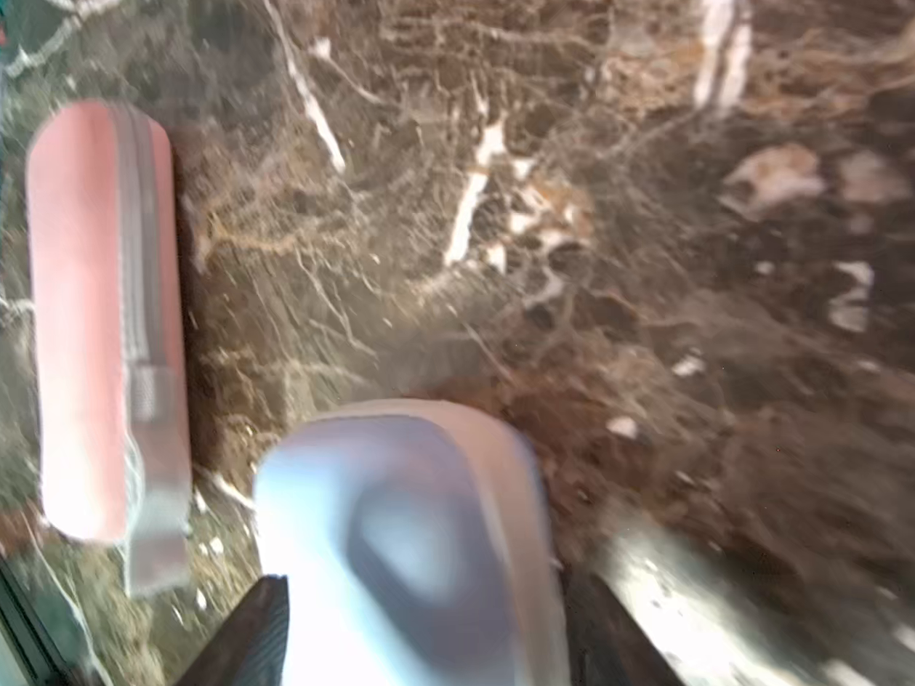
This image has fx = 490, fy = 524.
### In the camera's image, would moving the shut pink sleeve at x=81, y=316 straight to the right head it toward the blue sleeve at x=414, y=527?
yes

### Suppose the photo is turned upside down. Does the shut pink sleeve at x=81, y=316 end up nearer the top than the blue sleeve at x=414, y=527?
no

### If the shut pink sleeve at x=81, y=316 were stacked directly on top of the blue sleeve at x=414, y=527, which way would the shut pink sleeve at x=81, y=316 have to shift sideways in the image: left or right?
right

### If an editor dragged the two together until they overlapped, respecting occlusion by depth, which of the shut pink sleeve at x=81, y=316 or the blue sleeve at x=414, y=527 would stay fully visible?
the blue sleeve

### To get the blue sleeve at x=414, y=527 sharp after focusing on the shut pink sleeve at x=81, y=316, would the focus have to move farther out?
no

